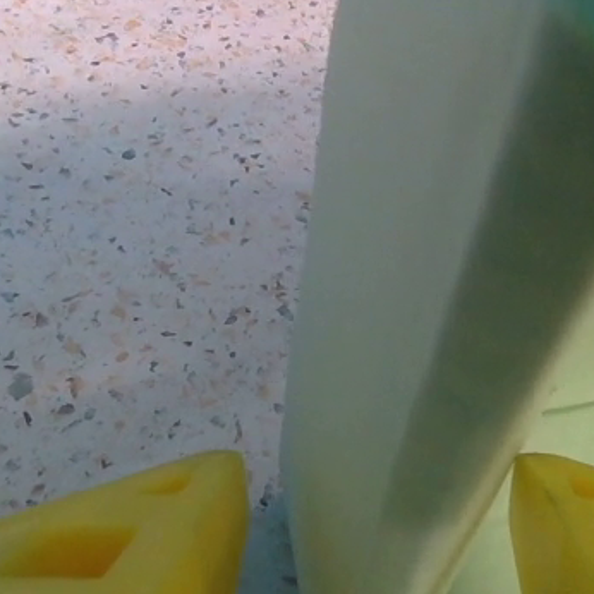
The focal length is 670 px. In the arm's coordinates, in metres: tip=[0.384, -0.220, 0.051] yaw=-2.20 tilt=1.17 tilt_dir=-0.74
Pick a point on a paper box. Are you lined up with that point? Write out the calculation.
Paper box: at (404, 261)
Spot straight below the gripper: (378, 488)
Gap right in the image ≈ -0.009 m, after correcting for the viewing angle (in raw pixels, the point is right of the landing spot)
Gap up in the image ≈ 0.006 m
Image right, in the arm's axes = (cos(yaw), sin(yaw)) = (cos(-2.20), sin(-2.20)) = (-0.589, -0.808)
Image up, in the arm's axes = (-sin(yaw), cos(yaw)) = (0.808, -0.589)
Move = gap right * image right + gap up * image up = -0.009 * (-0.589, -0.808) + 0.006 * (0.808, -0.589) = (0.010, 0.004) m
Goal = tip + move = (0.384, -0.220) + (0.010, 0.004) = (0.394, -0.216) m
Length of the move = sqrt(0.010^2 + 0.004^2) = 0.011 m
Lined up (within 0.02 m)? 0.011 < 0.02, so yes
